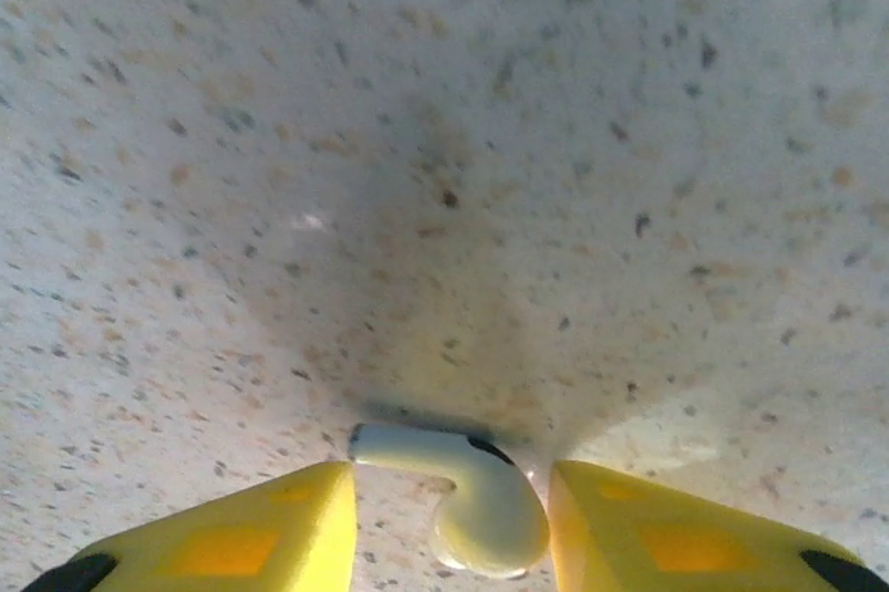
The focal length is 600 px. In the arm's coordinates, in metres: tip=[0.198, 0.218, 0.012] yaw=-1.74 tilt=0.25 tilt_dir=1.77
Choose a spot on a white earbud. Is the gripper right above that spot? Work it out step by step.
White earbud: pixel (490, 531)
Spot straight below the gripper: (451, 491)
Error right in the image ≈ 0.007 m
Error up in the image ≈ -0.001 m
Image right, in the arm's axes = (cos(yaw), sin(yaw)) = (cos(-1.74), sin(-1.74)) = (-0.168, -0.986)
Image up, in the arm's axes = (-sin(yaw), cos(yaw)) = (0.986, -0.168)
Move = error right × image right + error up × image up = 0.007 × (-0.168, -0.986) + (-0.001) × (0.986, -0.168) = (-0.002, -0.007) m
Target = tip + move = (0.198, 0.218) + (-0.002, -0.007) = (0.196, 0.211) m
Length of the move = √((-0.002)² + (-0.007)²) = 0.007 m
Lined up (within 0.02 m)? 0.007 < 0.02, so yes
